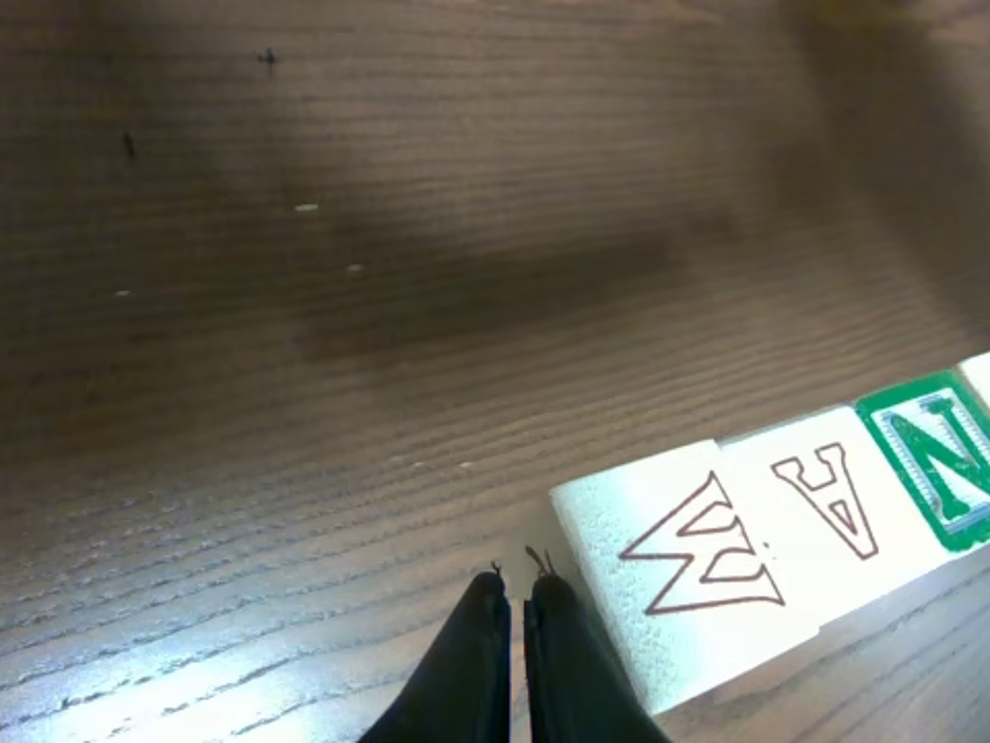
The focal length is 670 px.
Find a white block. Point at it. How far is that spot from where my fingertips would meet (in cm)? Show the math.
Where the fingertips would meet: at (513, 610), depth ≈ 9.5 cm
White block: at (706, 611), depth ≈ 8.4 cm
Ahead = object depth − fingertip depth = 8.4 − 9.5 = -1.1 cm
Right of the fingertips ≈ 2.4 cm
Down from the fingertips ≈ -0.4 cm
Total distance = √(ahead² + right² + down²) = √((-1.1)² + 2.4² + (-0.4)²) = 2.7 cm
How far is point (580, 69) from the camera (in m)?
0.203
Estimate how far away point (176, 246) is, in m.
0.145
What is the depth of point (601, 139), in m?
0.206
